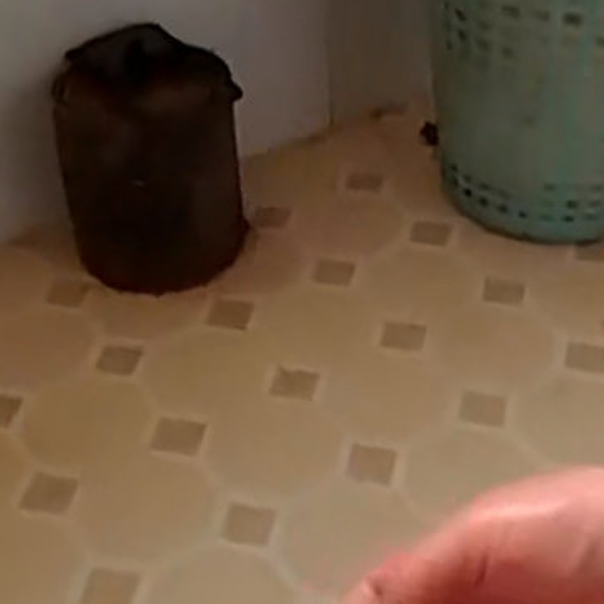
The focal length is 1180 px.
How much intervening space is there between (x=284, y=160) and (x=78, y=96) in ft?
0.905

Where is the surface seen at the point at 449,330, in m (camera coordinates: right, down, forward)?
(0.112, 0.022, 0.899)

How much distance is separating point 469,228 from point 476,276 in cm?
5.7

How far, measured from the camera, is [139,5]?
101.7cm

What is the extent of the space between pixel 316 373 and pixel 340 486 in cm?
10.6

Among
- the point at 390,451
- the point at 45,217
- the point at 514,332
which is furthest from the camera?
the point at 45,217

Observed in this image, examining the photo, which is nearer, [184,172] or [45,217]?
[184,172]

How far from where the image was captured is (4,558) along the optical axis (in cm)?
75.1

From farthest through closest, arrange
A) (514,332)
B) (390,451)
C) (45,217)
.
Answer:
1. (45,217)
2. (514,332)
3. (390,451)

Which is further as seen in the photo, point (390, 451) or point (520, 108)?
point (520, 108)

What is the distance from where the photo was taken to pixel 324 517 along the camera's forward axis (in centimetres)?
76.8

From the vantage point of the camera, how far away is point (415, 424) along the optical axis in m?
0.825

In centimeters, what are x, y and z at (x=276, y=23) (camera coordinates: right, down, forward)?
(-2.3, -24.2, 103.8)

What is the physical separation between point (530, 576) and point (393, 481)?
417 mm

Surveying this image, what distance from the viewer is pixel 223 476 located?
31.28 inches

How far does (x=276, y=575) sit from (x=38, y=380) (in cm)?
24.9

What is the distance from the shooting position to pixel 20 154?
103.1 cm

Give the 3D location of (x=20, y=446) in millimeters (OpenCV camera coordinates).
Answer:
(-197, 101, 818)

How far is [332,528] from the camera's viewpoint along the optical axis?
759 millimetres

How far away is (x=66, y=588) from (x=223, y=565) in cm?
9.9

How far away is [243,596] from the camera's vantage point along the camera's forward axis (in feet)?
2.382

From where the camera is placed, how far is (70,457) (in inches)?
31.83
